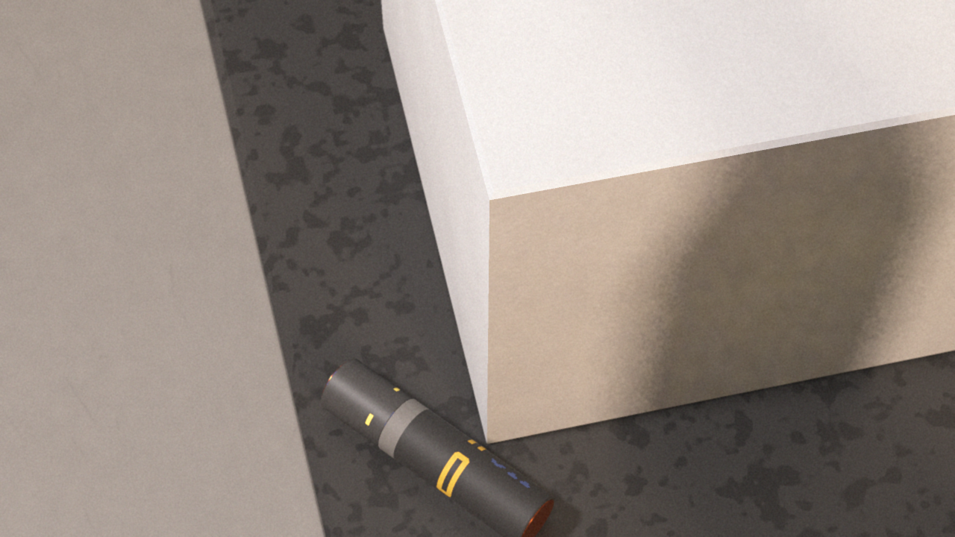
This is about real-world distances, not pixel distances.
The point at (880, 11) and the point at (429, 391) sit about 106 mm from each other.
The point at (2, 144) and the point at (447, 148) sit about 978 mm from each other.
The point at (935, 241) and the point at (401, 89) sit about 114 mm from each other.
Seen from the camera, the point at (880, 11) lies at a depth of 248 mm.
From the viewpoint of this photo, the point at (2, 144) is 1187 mm away.
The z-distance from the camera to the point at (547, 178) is 232 mm.
